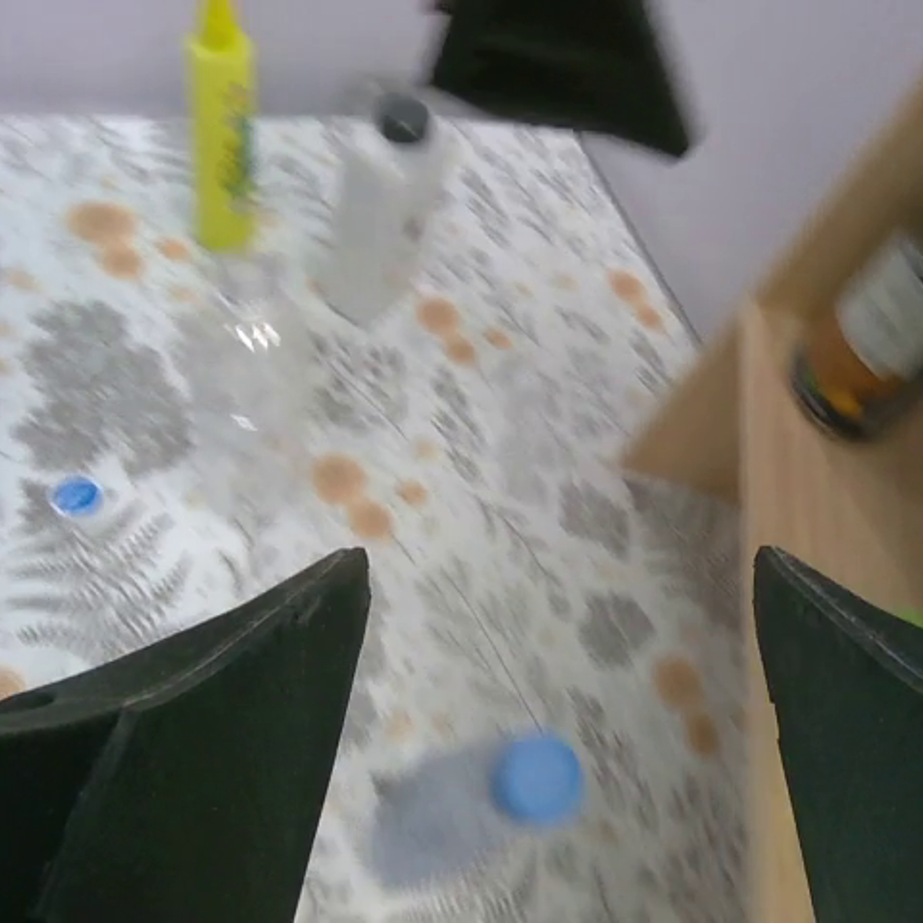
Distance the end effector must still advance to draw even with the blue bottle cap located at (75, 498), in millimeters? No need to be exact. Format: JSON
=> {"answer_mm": 202}
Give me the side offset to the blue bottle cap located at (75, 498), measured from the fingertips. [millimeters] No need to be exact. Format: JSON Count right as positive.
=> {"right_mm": -303}
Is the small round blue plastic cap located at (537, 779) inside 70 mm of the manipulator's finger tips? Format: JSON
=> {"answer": false}
